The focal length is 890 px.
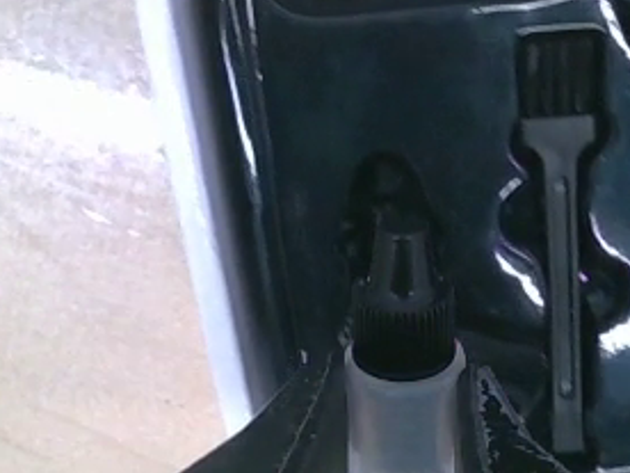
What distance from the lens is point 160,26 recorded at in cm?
13.5

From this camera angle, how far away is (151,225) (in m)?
0.216

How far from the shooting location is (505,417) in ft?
0.367

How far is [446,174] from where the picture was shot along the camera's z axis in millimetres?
149

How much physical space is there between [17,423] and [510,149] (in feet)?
0.512

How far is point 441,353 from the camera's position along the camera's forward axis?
0.140 metres

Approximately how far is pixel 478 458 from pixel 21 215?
15.1cm

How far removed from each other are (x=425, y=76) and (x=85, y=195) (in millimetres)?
101

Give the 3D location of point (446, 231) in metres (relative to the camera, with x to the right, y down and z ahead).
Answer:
(0.023, -0.001, 0.153)

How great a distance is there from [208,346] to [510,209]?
0.185 feet

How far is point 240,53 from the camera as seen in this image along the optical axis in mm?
143

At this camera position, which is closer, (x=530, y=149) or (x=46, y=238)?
(x=530, y=149)

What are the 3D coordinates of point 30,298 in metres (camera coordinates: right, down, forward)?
(-0.067, 0.015, 0.227)

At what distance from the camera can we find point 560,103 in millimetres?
144

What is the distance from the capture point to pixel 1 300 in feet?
0.747

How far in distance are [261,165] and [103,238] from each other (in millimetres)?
81

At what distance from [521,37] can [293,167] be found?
43mm

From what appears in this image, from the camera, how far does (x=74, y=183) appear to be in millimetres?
214

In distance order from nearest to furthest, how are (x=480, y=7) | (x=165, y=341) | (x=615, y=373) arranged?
(x=480, y=7), (x=615, y=373), (x=165, y=341)

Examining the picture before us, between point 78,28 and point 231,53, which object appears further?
point 78,28

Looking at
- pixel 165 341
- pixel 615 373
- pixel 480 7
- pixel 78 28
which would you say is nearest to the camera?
pixel 480 7

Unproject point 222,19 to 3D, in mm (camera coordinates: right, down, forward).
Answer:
(-14, -33, 140)

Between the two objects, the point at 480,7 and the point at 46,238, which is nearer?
the point at 480,7
